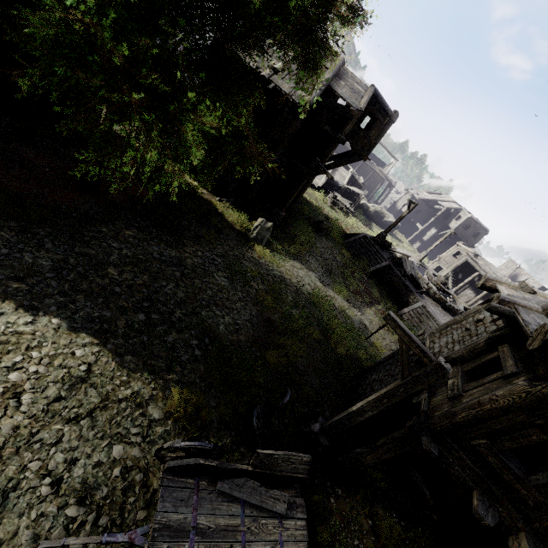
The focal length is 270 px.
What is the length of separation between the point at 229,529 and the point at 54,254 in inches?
291

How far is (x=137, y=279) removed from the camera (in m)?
8.21

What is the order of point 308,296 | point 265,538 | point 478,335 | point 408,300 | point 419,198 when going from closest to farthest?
1. point 265,538
2. point 478,335
3. point 308,296
4. point 408,300
5. point 419,198

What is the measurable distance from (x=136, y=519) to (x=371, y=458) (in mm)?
5269

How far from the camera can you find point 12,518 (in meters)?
3.73

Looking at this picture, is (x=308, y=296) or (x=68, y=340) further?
(x=308, y=296)

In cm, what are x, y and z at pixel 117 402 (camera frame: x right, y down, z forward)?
(-314, 259, 551)

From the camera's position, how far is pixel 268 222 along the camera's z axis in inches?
609

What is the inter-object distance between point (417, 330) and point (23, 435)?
21.5 metres

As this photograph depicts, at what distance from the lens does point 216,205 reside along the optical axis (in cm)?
1495

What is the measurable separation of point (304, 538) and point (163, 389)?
13.1 feet

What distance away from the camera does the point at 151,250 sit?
959 cm

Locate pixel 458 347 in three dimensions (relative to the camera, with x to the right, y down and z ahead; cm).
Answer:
(545, 216, 809)

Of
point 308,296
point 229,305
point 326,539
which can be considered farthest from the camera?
point 308,296

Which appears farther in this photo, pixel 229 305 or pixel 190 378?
pixel 229 305

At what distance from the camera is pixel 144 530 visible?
13.0 ft

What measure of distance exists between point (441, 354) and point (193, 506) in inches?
305

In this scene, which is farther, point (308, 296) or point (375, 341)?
point (375, 341)

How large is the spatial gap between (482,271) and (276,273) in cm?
3145

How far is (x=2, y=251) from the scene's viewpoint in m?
6.44

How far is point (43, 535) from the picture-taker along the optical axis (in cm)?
377

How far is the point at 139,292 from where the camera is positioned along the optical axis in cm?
792

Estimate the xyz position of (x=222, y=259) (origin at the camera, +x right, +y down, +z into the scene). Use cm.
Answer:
(-222, -64, 1177)
